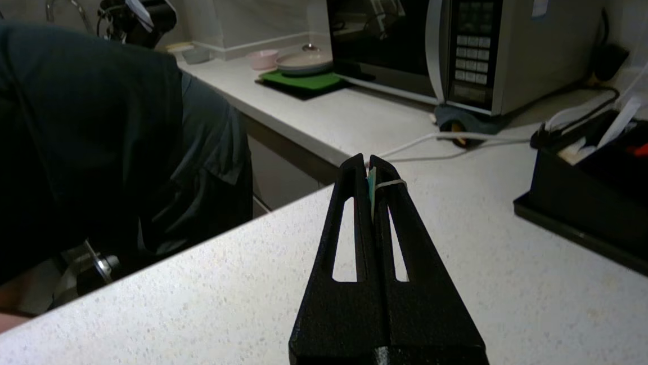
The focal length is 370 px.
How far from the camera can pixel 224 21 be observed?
138.0cm

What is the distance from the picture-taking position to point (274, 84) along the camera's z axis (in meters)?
1.047

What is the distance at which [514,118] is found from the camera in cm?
64.9

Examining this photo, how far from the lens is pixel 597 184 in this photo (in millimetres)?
339

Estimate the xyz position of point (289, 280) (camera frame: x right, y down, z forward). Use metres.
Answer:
(-0.035, 0.102, 0.381)

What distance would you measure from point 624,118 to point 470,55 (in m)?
0.247

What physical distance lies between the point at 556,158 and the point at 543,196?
5.0 centimetres

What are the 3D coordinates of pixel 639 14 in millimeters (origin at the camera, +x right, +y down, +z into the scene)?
(574, -306, 655)

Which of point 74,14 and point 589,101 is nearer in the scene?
point 589,101

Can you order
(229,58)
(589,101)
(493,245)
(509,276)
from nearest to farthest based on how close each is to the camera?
(509,276) < (493,245) < (589,101) < (229,58)

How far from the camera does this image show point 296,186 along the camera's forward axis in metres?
0.946

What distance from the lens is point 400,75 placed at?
0.747m

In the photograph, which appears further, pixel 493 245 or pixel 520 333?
pixel 493 245

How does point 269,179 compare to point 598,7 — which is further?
point 269,179

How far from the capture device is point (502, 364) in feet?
0.914

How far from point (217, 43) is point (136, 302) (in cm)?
128.9

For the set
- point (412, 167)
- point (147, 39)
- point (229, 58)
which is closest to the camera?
point (412, 167)

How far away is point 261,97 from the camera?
3.157 feet

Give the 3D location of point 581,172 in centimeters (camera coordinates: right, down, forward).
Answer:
(25.1, -1.0, 34.9)

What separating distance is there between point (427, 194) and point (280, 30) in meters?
1.225

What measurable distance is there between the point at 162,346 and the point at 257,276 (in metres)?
0.107

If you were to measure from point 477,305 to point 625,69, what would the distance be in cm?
68.1

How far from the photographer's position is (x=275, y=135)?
36.31 inches
